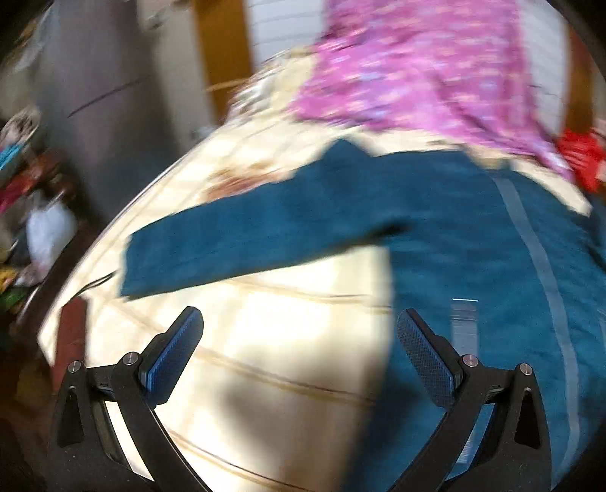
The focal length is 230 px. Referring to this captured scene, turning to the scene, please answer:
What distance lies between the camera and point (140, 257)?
264mm

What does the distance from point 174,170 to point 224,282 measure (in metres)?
0.381

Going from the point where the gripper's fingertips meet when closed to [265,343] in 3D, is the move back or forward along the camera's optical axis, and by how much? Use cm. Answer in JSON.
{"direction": "forward", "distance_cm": 7.2}

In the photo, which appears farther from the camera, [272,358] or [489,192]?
[489,192]

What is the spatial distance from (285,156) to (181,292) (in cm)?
34.6

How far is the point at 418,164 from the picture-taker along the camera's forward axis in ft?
1.191

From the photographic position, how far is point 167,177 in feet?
1.517

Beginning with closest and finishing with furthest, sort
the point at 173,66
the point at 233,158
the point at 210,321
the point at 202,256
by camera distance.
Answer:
the point at 210,321 → the point at 202,256 → the point at 233,158 → the point at 173,66

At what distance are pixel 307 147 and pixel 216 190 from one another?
22.5 cm

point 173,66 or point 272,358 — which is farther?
point 173,66

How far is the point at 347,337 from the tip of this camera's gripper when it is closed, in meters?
0.093

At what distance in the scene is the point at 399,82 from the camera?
0.567 metres

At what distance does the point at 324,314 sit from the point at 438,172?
32.2 cm

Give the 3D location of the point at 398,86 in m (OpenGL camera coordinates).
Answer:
(0.314, 0.517, -0.569)

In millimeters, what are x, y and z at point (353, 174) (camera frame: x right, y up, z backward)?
(66, 92, -279)

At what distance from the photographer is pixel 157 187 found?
1.443ft

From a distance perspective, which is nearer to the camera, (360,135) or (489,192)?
(489,192)

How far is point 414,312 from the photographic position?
9.9 centimetres

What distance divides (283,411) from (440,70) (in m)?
1.083

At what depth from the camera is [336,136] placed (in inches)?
20.73

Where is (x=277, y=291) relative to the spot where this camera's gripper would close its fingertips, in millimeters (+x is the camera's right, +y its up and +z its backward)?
(-24, -11, -113)

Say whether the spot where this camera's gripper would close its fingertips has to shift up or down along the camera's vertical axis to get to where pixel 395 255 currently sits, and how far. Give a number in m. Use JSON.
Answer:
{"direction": "up", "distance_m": 0.027}

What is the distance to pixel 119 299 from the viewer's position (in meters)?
0.244

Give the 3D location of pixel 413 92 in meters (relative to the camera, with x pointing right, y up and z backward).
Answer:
(0.373, 0.518, -0.582)

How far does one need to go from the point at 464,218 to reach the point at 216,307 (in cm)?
33.7

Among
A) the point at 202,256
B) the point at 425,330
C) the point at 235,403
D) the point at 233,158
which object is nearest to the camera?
the point at 425,330

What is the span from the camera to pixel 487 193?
0.999 ft
